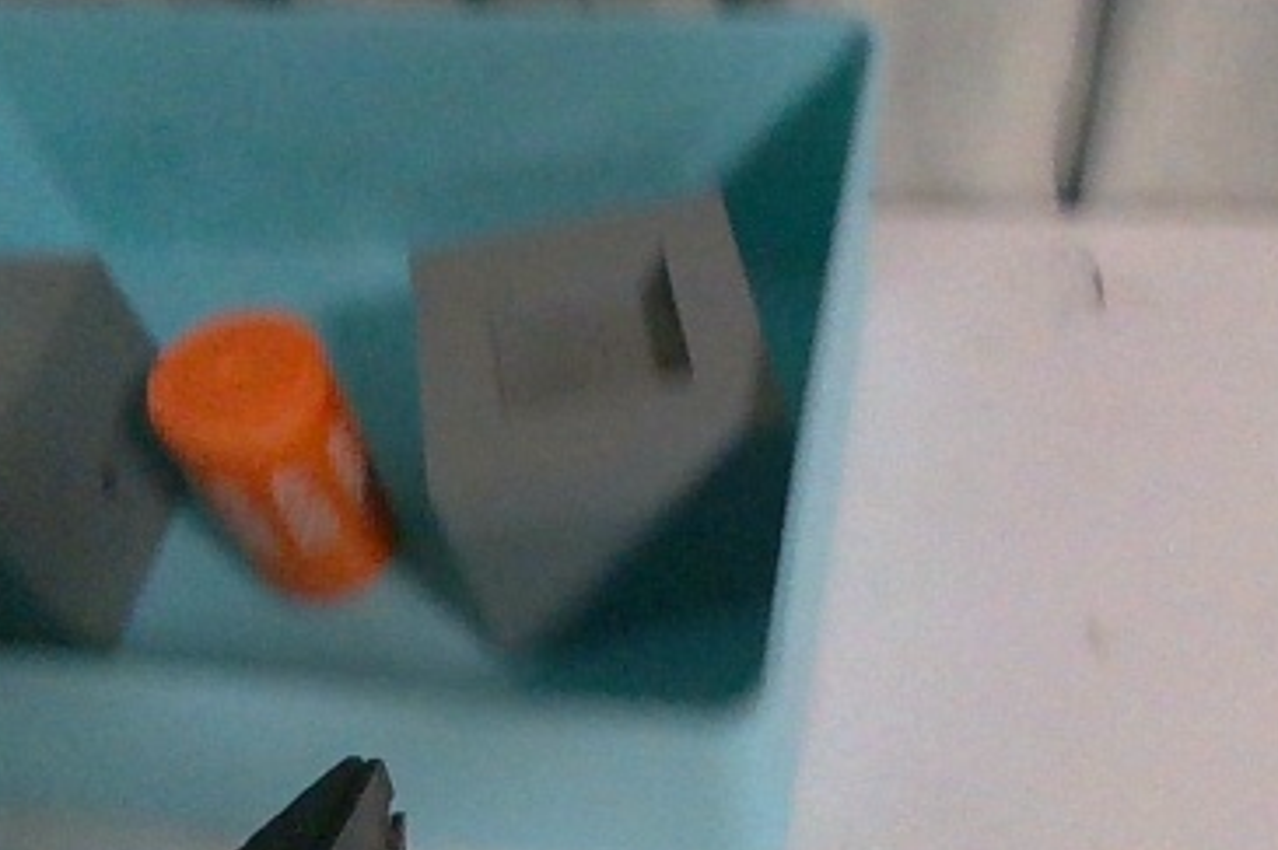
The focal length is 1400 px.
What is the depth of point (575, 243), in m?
0.414
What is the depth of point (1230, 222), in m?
0.499
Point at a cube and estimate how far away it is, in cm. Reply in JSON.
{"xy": [600, 407], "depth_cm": 36.8}
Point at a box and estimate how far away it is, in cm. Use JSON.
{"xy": [50, 124], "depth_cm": 47.2}
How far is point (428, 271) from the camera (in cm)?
40.9
